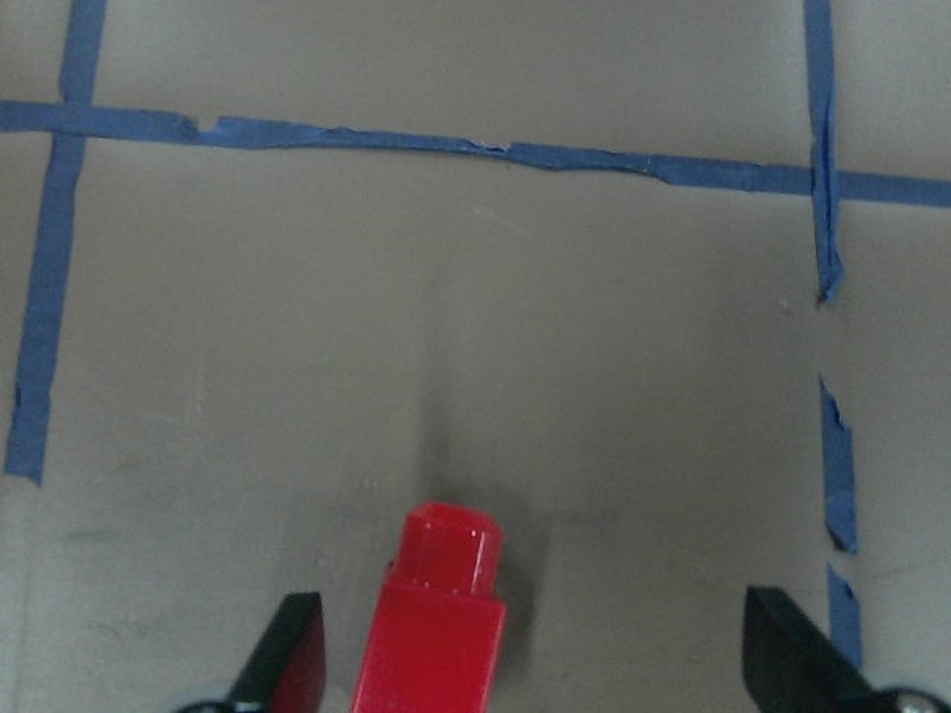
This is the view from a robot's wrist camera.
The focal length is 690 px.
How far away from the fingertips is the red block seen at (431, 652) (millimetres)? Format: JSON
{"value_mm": 28}
